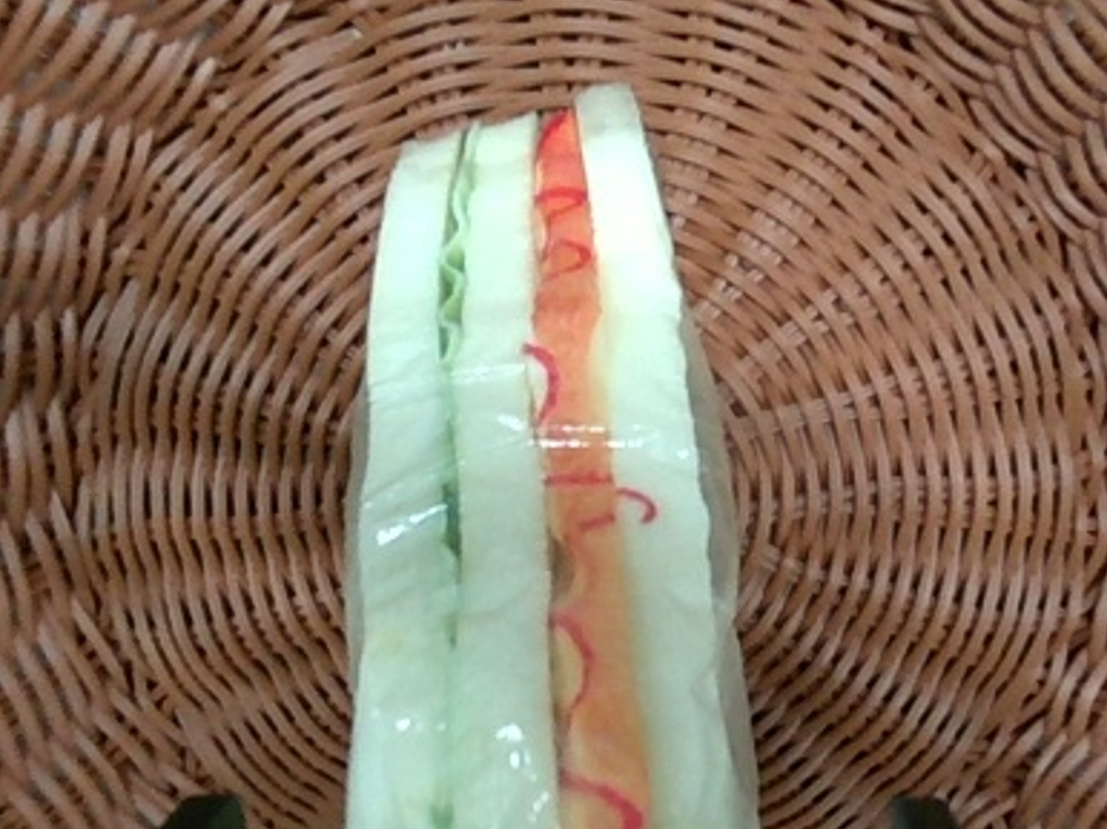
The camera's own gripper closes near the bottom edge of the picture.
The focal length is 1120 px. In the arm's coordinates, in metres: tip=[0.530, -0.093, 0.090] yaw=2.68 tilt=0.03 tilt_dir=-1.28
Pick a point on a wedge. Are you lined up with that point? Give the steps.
Wedge: at (534, 592)
Spot straight below the gripper: (576, 818)
Offset right in the picture ≈ -0.003 m
Offset up in the picture ≈ 0.038 m
Picture right, in the arm's axes = (cos(yaw), sin(yaw)) = (cos(2.68), sin(2.68)) = (-0.895, 0.445)
Picture up, in the arm's axes = (-sin(yaw), cos(yaw)) = (-0.445, -0.895)
Move = offset right · picture right + offset up · picture up = -0.003 · (-0.895, 0.445) + 0.038 · (-0.445, -0.895) = (-0.014, -0.035) m
Target = tip + move = (0.530, -0.093) + (-0.014, -0.035) = (0.516, -0.128) m
Distance to move = √((-0.014)² + (-0.035)²) = 0.038 m
Lined up (within 0.02 m)? 0.038 ≥ 0.02, so no
